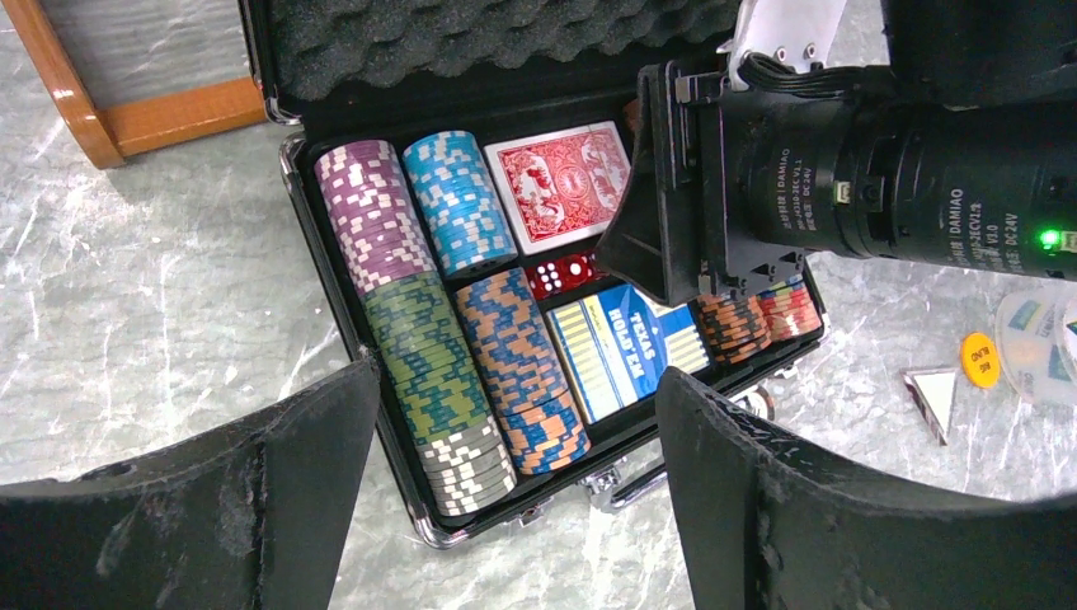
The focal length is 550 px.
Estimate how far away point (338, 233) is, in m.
0.255
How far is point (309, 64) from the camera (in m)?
0.239
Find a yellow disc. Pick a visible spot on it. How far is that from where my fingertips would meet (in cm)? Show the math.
Where the fingertips would meet: at (514, 373), depth ≈ 14.9 cm
Yellow disc: at (981, 362), depth ≈ 48.6 cm
Forward = object depth - fingertip depth = 48.6 - 14.9 = 33.7 cm
Right of the fingertips ≈ 40.5 cm
Down from the fingertips ≈ 3.1 cm
Distance = √(forward² + right² + down²) = √(33.7² + 40.5² + 3.1²) = 52.8 cm
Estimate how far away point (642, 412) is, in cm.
31.0
